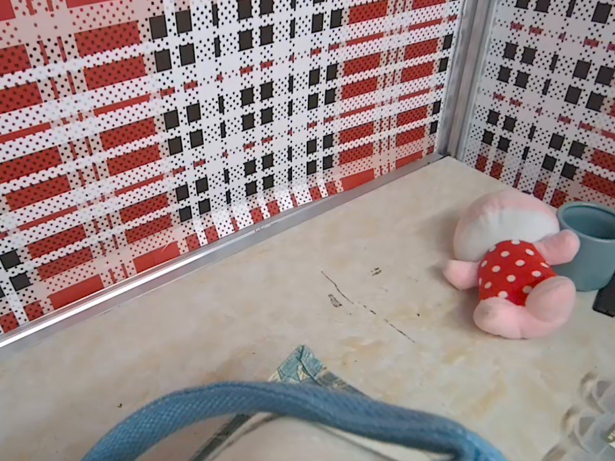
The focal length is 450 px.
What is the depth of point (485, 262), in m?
0.512
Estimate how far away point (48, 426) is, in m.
0.454
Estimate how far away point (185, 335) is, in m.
0.531
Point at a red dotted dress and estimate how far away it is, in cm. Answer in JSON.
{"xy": [513, 266], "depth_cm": 48.5}
